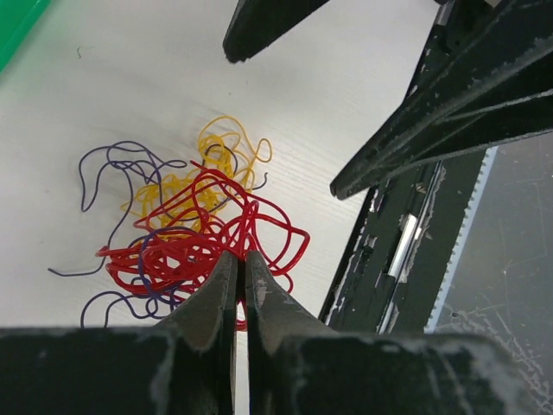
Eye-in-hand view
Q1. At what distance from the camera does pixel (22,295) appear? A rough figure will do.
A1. Somewhere near 30 centimetres.

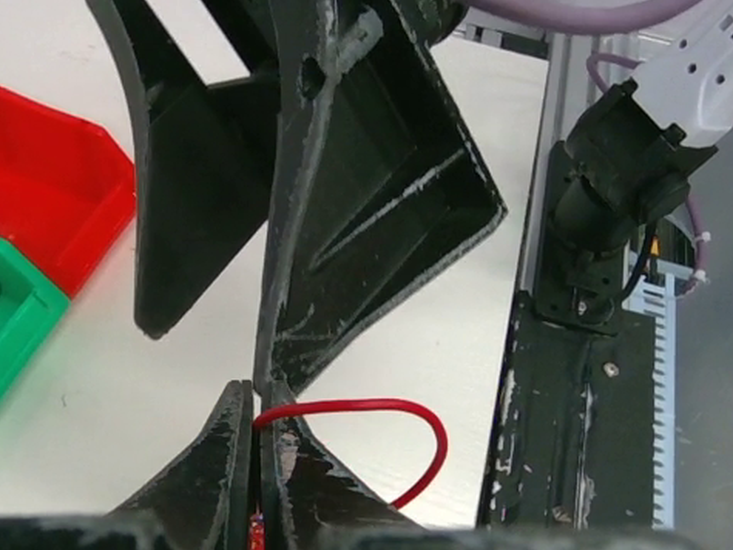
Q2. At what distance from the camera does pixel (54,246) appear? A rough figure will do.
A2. Somewhere near 52 centimetres.

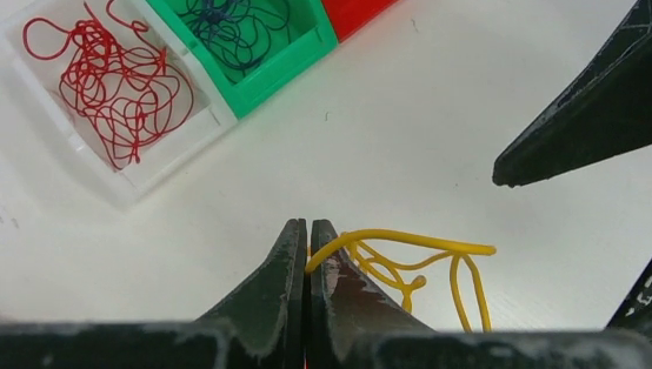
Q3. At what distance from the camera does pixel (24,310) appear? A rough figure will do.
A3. Somewhere near 43 centimetres.

